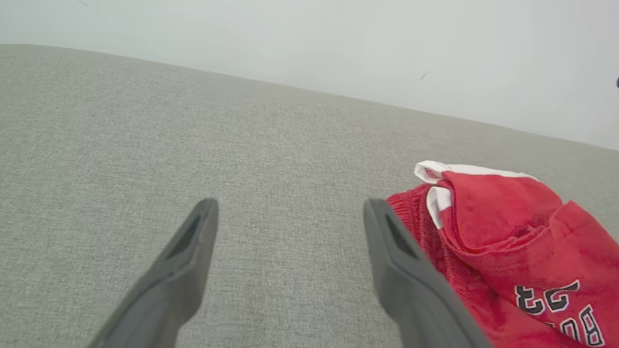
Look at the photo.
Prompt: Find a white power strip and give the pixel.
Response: Not in view

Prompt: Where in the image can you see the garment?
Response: [529, 287]

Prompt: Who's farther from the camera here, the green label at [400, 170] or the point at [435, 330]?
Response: Not in frame

